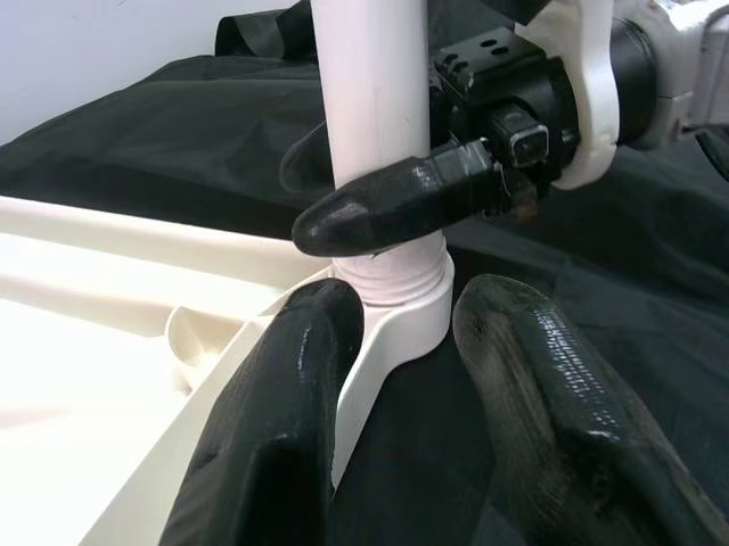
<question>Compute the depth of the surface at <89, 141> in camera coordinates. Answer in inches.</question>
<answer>15.8in</answer>
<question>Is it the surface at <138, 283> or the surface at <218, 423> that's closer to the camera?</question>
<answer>the surface at <218, 423></answer>
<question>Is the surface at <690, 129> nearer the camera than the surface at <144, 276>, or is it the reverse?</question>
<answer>the surface at <690, 129></answer>
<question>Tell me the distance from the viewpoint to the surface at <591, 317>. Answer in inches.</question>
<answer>9.1in</answer>
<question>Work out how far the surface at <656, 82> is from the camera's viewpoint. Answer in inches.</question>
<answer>6.4in</answer>
